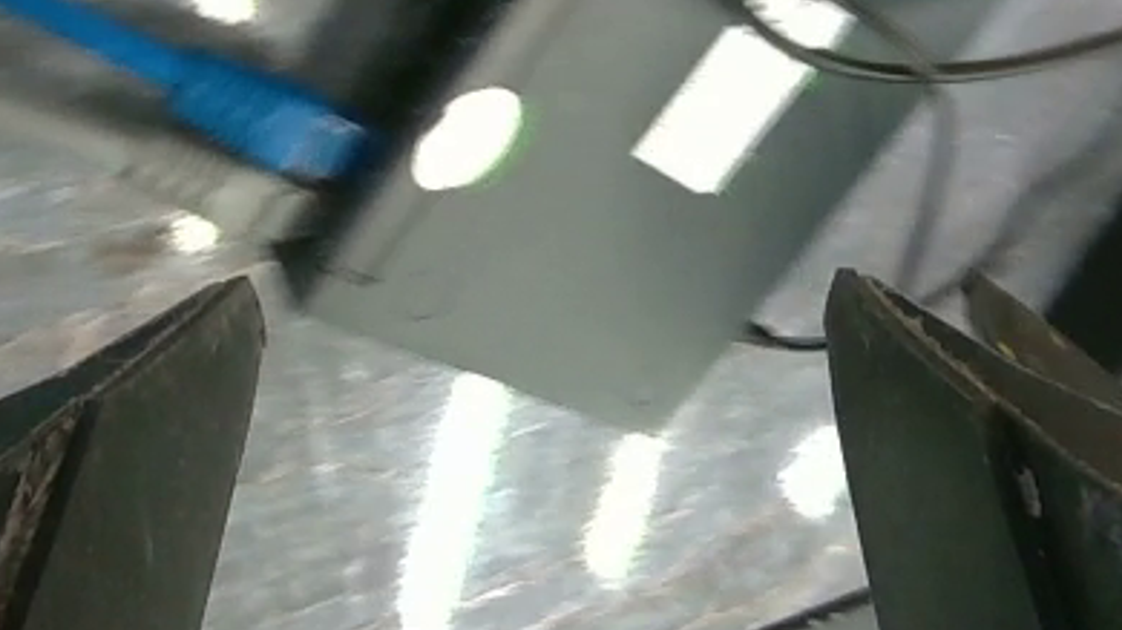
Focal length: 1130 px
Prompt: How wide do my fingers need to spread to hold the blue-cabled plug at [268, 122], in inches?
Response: 0.6 inches.

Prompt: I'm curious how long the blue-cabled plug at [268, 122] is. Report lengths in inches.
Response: 1.3 inches.

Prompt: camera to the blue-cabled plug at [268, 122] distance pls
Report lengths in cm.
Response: 18.5 centimetres.

